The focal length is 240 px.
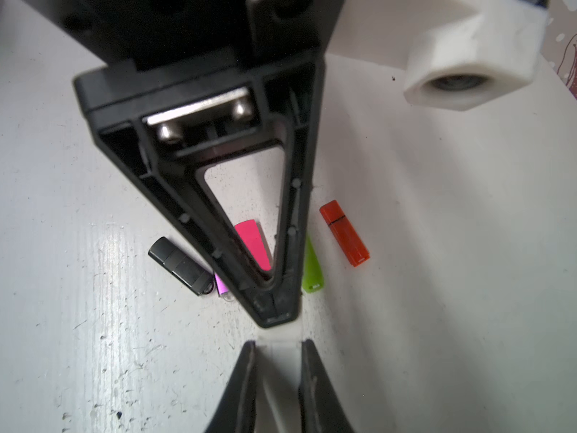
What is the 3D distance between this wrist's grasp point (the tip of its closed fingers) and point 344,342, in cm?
11.0

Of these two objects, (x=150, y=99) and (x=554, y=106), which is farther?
(x=554, y=106)

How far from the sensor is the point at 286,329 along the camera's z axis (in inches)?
3.63

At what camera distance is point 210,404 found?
6.29 inches

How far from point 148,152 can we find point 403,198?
23.3 cm

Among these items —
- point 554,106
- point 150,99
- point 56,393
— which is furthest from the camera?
point 554,106

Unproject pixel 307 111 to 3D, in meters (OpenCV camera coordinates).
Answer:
(0.005, -0.027, 0.067)

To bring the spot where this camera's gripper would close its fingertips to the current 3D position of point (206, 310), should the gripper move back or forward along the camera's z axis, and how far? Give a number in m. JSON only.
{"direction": "forward", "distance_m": 0.083}

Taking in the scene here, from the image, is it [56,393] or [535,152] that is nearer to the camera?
[56,393]

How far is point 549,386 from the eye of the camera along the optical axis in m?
0.204

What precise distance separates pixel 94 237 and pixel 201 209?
0.522 feet

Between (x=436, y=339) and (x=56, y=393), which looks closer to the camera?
(x=56, y=393)

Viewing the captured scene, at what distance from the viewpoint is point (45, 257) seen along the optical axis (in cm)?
17.2

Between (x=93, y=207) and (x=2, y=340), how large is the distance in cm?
9.6

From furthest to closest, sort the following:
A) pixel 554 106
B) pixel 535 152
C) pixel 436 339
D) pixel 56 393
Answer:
pixel 554 106, pixel 535 152, pixel 436 339, pixel 56 393

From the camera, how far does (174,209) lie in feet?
0.239

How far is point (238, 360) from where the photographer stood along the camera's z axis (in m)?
0.081

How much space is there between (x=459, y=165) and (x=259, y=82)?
0.283 meters

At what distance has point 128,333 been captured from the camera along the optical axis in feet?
0.541

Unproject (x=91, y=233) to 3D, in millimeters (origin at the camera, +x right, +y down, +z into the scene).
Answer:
(-154, 12, 182)

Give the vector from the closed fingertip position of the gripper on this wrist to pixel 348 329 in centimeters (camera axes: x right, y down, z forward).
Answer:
(5.0, 3.2, 9.6)

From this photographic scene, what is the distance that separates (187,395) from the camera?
159mm

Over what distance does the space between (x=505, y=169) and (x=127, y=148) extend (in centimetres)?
35.7

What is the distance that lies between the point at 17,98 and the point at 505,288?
18.60 inches

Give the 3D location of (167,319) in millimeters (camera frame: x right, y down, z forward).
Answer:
(-88, 69, 172)

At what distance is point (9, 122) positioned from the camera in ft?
0.660

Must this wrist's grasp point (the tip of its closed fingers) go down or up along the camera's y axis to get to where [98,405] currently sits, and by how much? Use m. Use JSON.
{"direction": "down", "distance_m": 0.062}
